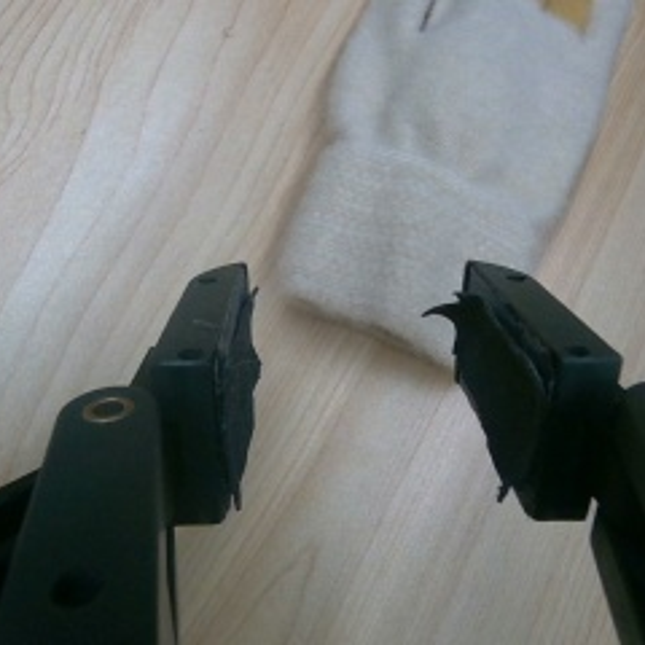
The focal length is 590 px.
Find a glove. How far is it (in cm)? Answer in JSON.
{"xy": [474, 76], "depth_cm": 18.4}
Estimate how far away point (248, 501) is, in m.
0.164
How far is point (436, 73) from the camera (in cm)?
18.3
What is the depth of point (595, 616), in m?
0.171
